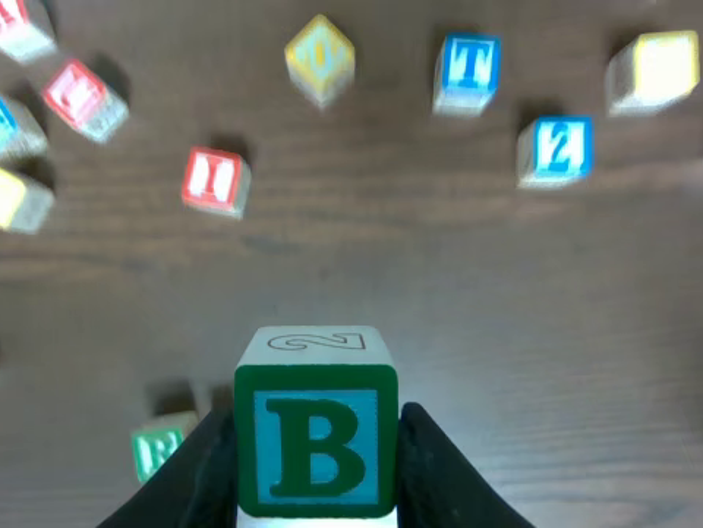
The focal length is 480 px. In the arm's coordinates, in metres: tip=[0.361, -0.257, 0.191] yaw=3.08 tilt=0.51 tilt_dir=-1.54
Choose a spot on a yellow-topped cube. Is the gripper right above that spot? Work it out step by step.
Yellow-topped cube: at (6, 198)
Where the gripper would land: (303, 432)
Offset right in the image: about -0.189 m
Offset up in the image: about 0.080 m
Image right, in the arm's axes = (cos(yaw), sin(yaw)) = (cos(3.08), sin(3.08)) = (-0.998, 0.062)
Image up, in the arm's axes = (-sin(yaw), cos(yaw)) = (-0.062, -0.998)
Move = offset right * image right + offset up * image up = -0.189 * (-0.998, 0.062) + 0.080 * (-0.062, -0.998) = (0.184, -0.092) m
Goal = tip + move = (0.361, -0.257) + (0.184, -0.092) = (0.545, -0.349) m
Length of the move = sqrt(0.184^2 + (-0.092)^2) = 0.206 m
Lined up (within 0.02 m)? 0.206 >= 0.02, so no
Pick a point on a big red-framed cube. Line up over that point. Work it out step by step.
Big red-framed cube: at (214, 191)
Where the gripper would land: (303, 432)
Offset right in the image: about -0.061 m
Offset up in the image: about 0.082 m
Image right, in the arm's axes = (cos(yaw), sin(yaw)) = (cos(3.08), sin(3.08)) = (-0.998, 0.062)
Image up, in the arm's axes = (-sin(yaw), cos(yaw)) = (-0.062, -0.998)
Move = offset right * image right + offset up * image up = -0.061 * (-0.998, 0.062) + 0.082 * (-0.062, -0.998) = (0.056, -0.086) m
Goal = tip + move = (0.361, -0.257) + (0.056, -0.086) = (0.417, -0.343) m
Length of the move = sqrt(0.056^2 + (-0.086)^2) = 0.103 m
Lined up before moving (within 0.02 m)? 0.103 >= 0.02, so no
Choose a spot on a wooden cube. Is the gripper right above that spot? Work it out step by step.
Wooden cube: at (315, 383)
Where the gripper would land: (303, 432)
Offset right in the image: about 0.003 m
Offset up in the image: about 0.013 m
Image right, in the arm's axes = (cos(yaw), sin(yaw)) = (cos(3.08), sin(3.08)) = (-0.998, 0.062)
Image up, in the arm's axes = (-sin(yaw), cos(yaw)) = (-0.062, -0.998)
Move = offset right * image right + offset up * image up = 0.003 * (-0.998, 0.062) + 0.013 * (-0.062, -0.998) = (-0.004, -0.013) m
Goal = tip + move = (0.361, -0.257) + (-0.004, -0.013) = (0.357, -0.270) m
Length of the move = sqrt((-0.004)^2 + (-0.013)^2) = 0.014 m
Lined up (within 0.02 m)? 0.014 < 0.02, so yes
